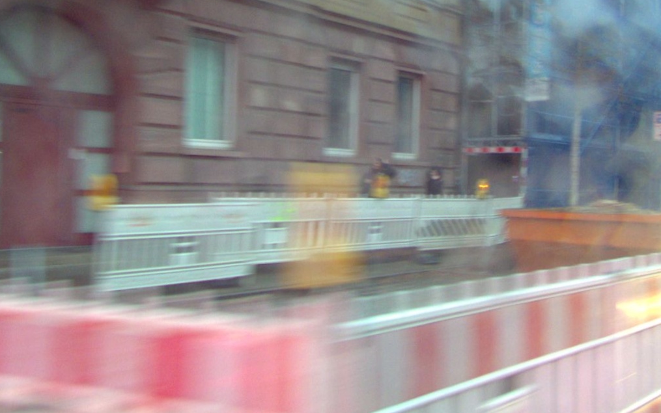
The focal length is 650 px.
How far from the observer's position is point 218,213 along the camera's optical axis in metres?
7.69

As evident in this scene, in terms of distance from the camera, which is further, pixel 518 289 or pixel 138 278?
pixel 518 289

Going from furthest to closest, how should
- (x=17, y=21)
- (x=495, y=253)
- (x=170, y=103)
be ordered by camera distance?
(x=495, y=253), (x=170, y=103), (x=17, y=21)

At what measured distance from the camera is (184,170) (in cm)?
1015

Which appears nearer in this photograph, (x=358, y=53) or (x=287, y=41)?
(x=287, y=41)

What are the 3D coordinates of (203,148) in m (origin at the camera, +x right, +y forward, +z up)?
(-2.08, 10.36, 0.91)

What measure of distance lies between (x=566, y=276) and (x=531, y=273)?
42cm

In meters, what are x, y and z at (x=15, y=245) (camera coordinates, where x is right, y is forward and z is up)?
(-4.56, 9.03, -0.55)

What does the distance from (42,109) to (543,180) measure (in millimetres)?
14139

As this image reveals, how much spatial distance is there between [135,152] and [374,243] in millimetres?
4048

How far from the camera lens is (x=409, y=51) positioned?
14.3 meters

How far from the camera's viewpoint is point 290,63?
11666mm

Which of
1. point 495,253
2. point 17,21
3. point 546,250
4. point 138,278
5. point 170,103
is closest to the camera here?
point 138,278

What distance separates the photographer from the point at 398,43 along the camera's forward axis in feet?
45.7

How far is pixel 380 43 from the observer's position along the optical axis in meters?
13.5

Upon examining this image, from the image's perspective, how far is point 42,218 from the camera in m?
9.29

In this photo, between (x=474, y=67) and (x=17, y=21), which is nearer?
(x=17, y=21)

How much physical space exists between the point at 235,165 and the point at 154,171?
1575 millimetres

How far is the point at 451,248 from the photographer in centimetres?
1290

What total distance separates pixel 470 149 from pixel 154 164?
853cm

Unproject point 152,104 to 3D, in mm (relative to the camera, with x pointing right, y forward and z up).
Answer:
(-2735, 9656, 1507)

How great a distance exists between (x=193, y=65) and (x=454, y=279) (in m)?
5.44

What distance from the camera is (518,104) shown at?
58.5ft
